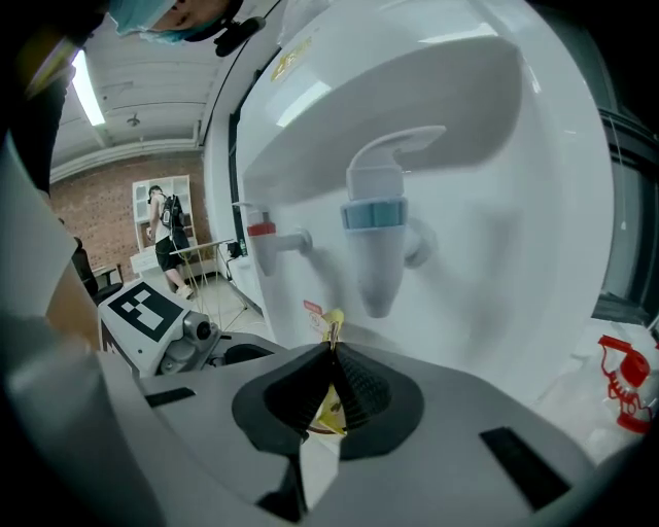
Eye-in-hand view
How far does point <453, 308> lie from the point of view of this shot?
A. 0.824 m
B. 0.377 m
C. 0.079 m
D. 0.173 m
C. 0.079 m
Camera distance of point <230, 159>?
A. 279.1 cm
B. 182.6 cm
B. 182.6 cm
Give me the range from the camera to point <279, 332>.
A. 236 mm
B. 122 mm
A. 236 mm
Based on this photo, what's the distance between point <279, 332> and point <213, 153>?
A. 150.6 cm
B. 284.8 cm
B. 284.8 cm
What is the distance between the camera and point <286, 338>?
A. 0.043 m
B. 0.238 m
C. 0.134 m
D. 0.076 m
B. 0.238 m
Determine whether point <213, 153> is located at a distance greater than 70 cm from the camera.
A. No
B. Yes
B. Yes
